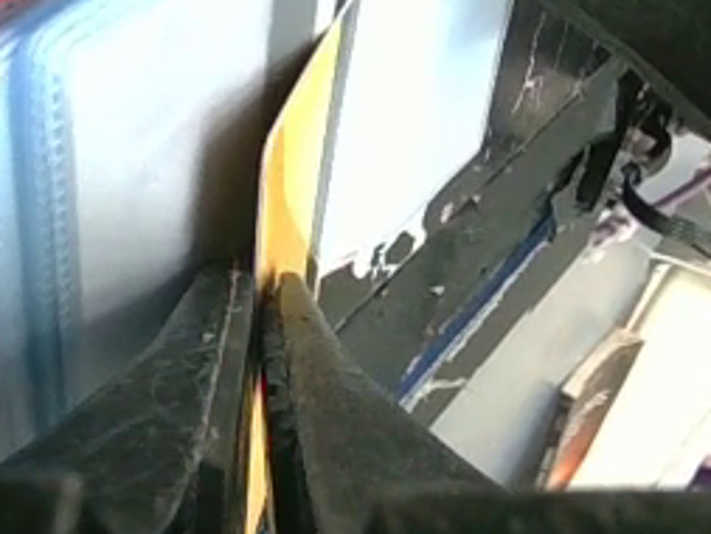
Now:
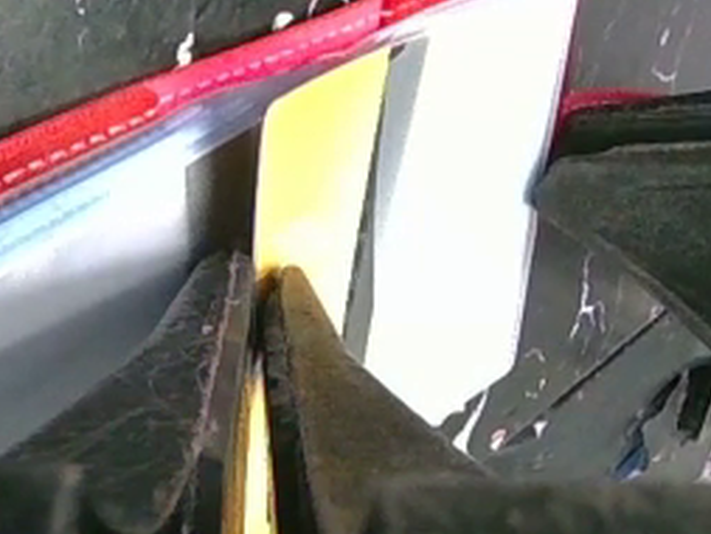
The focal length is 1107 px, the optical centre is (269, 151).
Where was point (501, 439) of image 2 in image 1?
[449, 213]
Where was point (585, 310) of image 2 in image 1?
[528, 84]
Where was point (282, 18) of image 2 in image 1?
out of view
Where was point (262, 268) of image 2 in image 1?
moved
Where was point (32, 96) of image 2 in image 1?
out of view
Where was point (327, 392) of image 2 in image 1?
on the gripper
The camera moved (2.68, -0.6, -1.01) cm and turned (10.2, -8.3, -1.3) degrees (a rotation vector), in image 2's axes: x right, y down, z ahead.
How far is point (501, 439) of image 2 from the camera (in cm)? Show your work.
Match in image 1: (449, 213)
Lens distortion: small
Without the rotation = (449, 213) rotated by (-10.2, 8.3, 1.3) degrees = (623, 427)
Disparity in x = 623 - 501 = 122 px
Pixels from centre = 623 - 269 = 354 px
Depth = (focal length · move right - pixels from centre · move ahead) / disparity = (1107 · 2.68 - 354 · (-1.01)) / 122 = (2966.76 - (-357.54)) / 122 = 3324.3 / 122 = 27.2 cm
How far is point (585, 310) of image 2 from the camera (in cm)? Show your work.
Match in image 1: (528, 84)
Lens distortion: small
Without the rotation = (528, 84) rotated by (-10.2, 8.3, 1.3) degrees = (706, 292)
Disparity in x = 706 - 585 = 121 px
Pixels from centre = 706 - 269 = 437 px
Depth = (focal length · move right - pixels from centre · move ahead) / disparity = (1107 · 2.68 - 437 · (-1.01)) / 121 = (2966.76 - (-441.37)) / 121 = 3408.13 / 121 = 28.2 cm
